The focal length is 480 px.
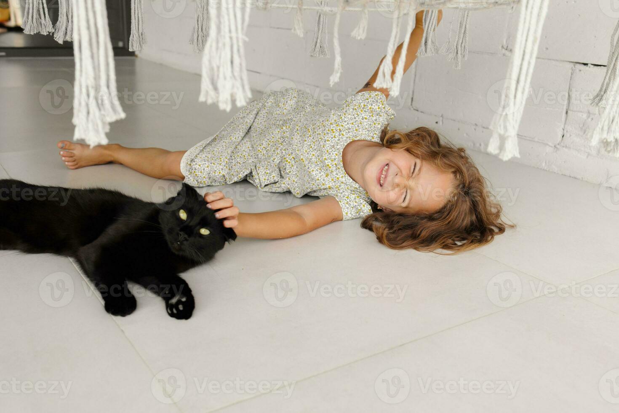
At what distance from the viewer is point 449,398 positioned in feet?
2.40

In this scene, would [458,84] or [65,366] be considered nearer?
[65,366]

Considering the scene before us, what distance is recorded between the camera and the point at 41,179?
4.97 feet

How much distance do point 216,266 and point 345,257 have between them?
12.2 inches

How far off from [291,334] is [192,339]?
0.17 metres

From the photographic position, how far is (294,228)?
124 cm

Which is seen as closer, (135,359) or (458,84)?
(135,359)

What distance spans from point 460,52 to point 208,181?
35.2 inches

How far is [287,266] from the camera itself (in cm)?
111

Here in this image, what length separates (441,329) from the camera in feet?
2.94

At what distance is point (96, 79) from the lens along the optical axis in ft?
2.28

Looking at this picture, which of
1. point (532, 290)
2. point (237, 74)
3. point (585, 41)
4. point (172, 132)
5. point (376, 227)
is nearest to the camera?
point (237, 74)

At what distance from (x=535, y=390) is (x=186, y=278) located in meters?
0.68

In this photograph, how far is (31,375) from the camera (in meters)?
0.72

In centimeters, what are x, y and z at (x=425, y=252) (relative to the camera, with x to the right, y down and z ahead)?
(30, 12, 123)

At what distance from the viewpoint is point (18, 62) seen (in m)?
4.07

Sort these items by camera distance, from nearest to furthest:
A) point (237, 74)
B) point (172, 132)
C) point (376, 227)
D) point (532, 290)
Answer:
point (237, 74), point (532, 290), point (376, 227), point (172, 132)

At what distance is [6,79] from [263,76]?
5.63 ft

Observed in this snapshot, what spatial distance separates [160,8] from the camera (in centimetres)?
449

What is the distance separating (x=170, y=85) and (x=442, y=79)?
1.98 m

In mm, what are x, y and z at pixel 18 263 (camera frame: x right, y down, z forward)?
(-620, 121, 1027)

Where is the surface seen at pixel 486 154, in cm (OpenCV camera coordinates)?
(80, -24, 218)

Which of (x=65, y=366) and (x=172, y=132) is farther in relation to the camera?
(x=172, y=132)
